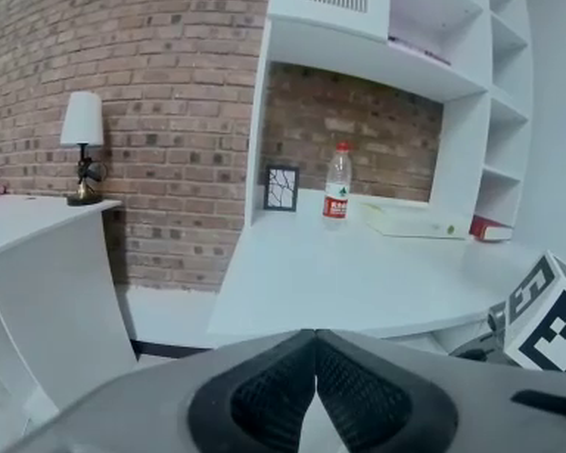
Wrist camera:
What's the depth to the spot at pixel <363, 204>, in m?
0.713 m.

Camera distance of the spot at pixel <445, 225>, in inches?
22.2 in.

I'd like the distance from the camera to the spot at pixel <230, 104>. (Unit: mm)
739 mm.

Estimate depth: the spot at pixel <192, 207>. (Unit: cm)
84.0 cm.

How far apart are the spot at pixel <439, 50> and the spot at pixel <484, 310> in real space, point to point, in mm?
1007 mm.

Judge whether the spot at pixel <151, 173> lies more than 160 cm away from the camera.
No.

